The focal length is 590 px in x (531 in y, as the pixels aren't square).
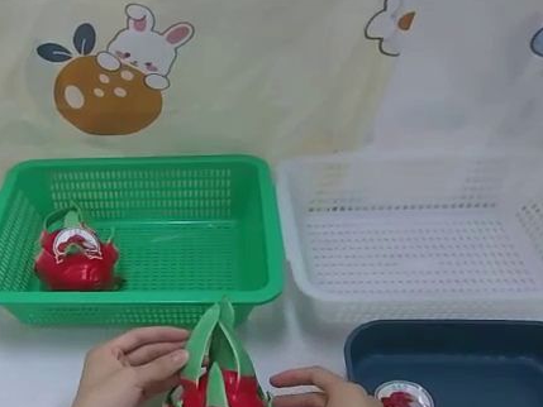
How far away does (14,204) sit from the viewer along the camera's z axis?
717 mm

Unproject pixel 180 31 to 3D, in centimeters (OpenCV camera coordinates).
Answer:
(-9.5, -20.0, 61.6)

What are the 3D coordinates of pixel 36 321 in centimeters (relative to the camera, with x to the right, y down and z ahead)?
(-27.5, 15.5, 65.6)

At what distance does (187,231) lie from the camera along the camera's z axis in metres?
0.82

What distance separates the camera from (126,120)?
71.9cm

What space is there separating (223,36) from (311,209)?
31.9 centimetres

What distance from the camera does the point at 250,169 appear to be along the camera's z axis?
78.6 cm

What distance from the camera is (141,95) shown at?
26.77 inches

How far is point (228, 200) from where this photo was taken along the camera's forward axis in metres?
0.82

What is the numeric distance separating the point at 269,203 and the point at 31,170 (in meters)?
0.33

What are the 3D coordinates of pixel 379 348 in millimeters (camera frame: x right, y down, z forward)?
(115, 176, 670)

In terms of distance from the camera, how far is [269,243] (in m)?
0.67

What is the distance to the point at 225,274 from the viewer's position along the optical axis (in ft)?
2.55

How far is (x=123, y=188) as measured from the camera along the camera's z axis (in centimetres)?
78.9
